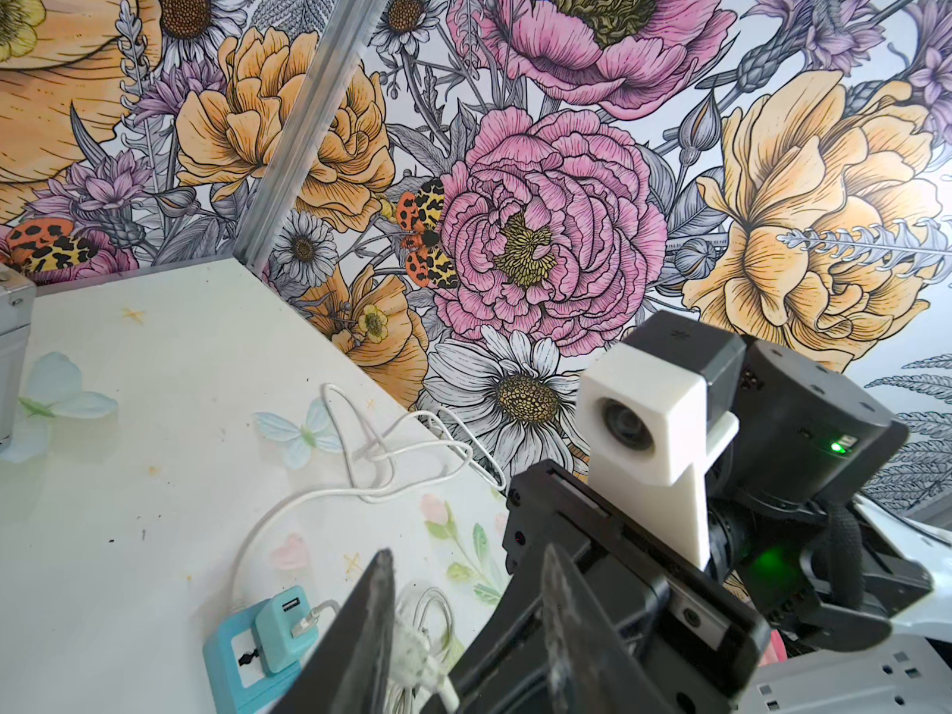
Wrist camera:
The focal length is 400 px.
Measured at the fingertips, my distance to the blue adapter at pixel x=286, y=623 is 0.28 m.
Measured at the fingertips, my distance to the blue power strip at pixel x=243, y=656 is 0.32 m.
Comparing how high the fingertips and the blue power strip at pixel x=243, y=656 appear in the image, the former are higher.
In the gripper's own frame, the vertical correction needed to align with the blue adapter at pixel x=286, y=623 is 0.21 m down.
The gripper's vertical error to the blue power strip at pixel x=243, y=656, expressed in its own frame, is 0.24 m down.
